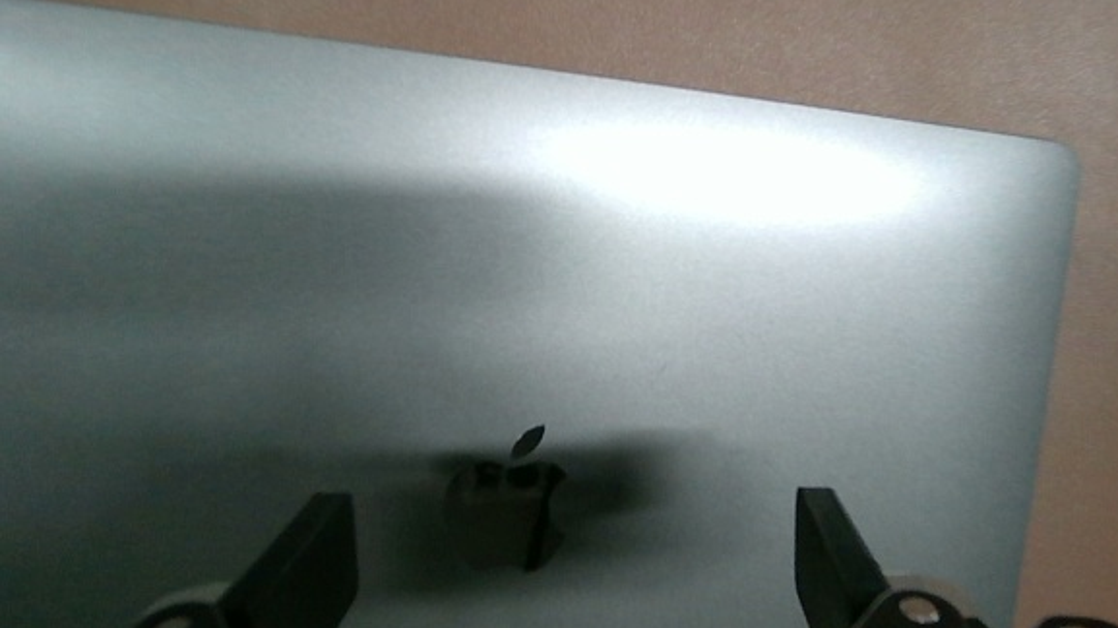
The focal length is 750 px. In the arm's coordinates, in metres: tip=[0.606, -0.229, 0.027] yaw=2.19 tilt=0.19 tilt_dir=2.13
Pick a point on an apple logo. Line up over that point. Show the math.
Apple logo: pixel (496, 504)
Spot straight below the gripper: (566, 458)
Error right in the image ≈ -0.017 m
Error up in the image ≈ -0.010 m
Image right, in the arm's axes = (cos(yaw), sin(yaw)) = (cos(2.19), sin(2.19)) = (-0.580, 0.814)
Image up, in the arm's axes = (-sin(yaw), cos(yaw)) = (-0.814, -0.580)
Move = error right × image right + error up × image up = -0.017 × (-0.580, 0.814) + (-0.010) × (-0.814, -0.580) = (0.018, -0.008) m
Goal = tip + move = (0.606, -0.229) + (0.018, -0.008) = (0.624, -0.237) m
Length of the move = √(0.018² + (-0.008)²) = 0.01970 m
Lined up before moving (within 0.02 m)? 0.01970 < 0.02, so yes
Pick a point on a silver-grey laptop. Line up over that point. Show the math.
Silver-grey laptop: pixel (303, 266)
Spot straight below the gripper: (566, 458)
Error right in the image ≈ -0.059 m
Error up in the image ≈ 0.052 m
Image right, in the arm's axes = (cos(yaw), sin(yaw)) = (cos(2.19), sin(2.19)) = (-0.580, 0.814)
Image up, in the arm's axes = (-sin(yaw), cos(yaw)) = (-0.814, -0.580)
Move = error right × image right + error up × image up = -0.059 × (-0.580, 0.814) + 0.052 × (-0.814, -0.580) = (-0.008, -0.078) m
Goal = tip + move = (0.606, -0.229) + (-0.008, -0.078) = (0.598, -0.307) m
Length of the move = √((-0.008)² + (-0.078)²) = 0.078 m
Lined up before moving (within 0.02 m)? 0.078 ≥ 0.02, so no
